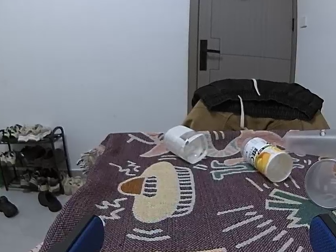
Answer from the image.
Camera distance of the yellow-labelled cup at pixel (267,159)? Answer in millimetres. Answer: 466 millimetres.
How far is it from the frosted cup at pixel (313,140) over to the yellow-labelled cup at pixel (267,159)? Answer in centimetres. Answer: 21.2 centimetres.
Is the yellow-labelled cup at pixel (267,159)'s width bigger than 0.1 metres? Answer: No.
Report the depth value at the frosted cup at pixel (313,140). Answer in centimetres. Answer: 59.9 centimetres.
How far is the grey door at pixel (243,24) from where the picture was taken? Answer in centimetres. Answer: 176.9 centimetres.
